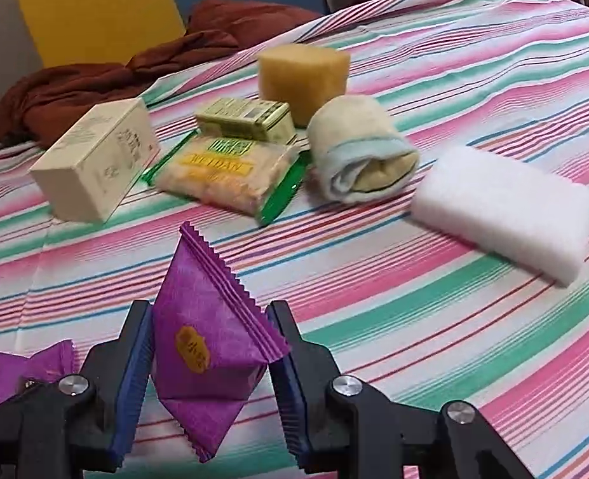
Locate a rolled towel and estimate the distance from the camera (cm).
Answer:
(361, 157), 19.7 cm

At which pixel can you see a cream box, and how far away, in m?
[97, 163], 0.239 m

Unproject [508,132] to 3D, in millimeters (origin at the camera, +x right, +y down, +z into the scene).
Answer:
(157, -70, 241)

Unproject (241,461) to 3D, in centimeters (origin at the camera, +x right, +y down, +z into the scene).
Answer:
(-1.6, 8.5, 13.1)

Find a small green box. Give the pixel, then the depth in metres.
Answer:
(246, 119), 0.261 metres

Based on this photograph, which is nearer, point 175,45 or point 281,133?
point 281,133

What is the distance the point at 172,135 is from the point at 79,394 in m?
0.297

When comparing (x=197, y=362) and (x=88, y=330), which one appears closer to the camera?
(x=197, y=362)

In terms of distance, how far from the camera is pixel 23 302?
0.670ft

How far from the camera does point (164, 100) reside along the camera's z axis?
38.3 cm

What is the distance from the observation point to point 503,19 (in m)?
0.386

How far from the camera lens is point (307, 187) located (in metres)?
0.244

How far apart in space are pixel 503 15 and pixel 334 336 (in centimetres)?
47.2

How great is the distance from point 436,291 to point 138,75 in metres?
0.381

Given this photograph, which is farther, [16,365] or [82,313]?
[82,313]

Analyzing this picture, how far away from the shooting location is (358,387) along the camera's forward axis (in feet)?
0.274

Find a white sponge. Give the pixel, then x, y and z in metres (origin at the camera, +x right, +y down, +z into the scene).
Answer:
[510, 214], at (0.106, -0.009, 0.168)

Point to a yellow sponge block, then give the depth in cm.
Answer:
(304, 81), 26.3 cm

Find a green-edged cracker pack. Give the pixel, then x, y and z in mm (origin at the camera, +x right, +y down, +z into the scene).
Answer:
[224, 170], at (-44, -44, 240)

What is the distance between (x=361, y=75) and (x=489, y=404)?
11.85 inches

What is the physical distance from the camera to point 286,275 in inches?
7.74

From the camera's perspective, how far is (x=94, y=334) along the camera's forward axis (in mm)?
182

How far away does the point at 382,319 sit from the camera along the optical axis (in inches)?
6.63
